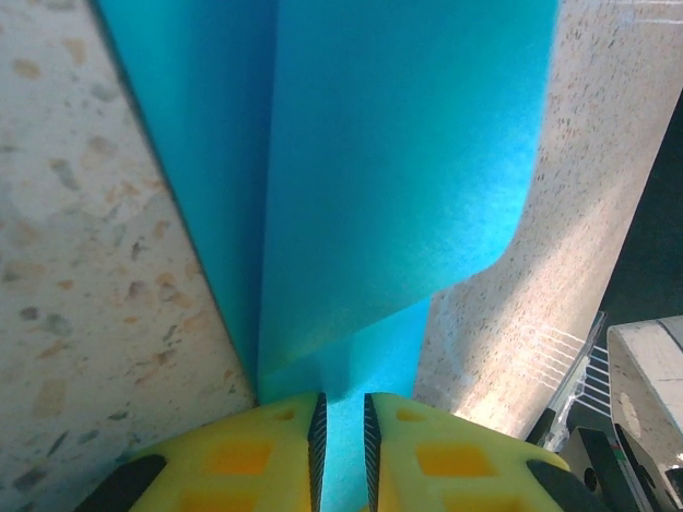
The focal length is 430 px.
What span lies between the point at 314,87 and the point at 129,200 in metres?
0.031

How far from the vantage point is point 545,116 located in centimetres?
14.8

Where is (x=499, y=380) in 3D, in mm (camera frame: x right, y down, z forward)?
(90, 71, 241)

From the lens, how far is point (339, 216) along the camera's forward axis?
0.073 meters

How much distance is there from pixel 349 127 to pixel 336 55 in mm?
11

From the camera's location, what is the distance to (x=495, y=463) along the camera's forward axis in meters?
0.062

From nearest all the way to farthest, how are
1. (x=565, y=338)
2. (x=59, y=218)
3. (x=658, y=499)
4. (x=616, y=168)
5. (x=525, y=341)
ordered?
(x=59, y=218)
(x=658, y=499)
(x=525, y=341)
(x=616, y=168)
(x=565, y=338)

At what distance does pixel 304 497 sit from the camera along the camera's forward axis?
0.062 metres

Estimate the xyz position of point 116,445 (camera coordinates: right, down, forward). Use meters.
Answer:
(-0.033, 0.028, 0.061)

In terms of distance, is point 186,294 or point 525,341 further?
point 525,341

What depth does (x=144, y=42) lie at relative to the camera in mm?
45

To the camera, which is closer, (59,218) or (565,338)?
(59,218)

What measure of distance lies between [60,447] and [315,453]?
0.041m

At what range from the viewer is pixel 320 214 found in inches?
2.78

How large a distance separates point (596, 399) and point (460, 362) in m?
0.600

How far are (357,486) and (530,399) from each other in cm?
29.2

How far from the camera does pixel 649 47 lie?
0.233m

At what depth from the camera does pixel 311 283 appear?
0.247ft

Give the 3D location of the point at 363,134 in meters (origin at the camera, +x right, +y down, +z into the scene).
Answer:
(0.004, -0.020, 0.070)

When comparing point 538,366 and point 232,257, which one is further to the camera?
point 538,366

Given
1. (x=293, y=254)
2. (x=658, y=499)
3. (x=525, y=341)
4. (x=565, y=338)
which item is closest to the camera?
(x=293, y=254)

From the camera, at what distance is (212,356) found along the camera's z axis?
6.9 cm
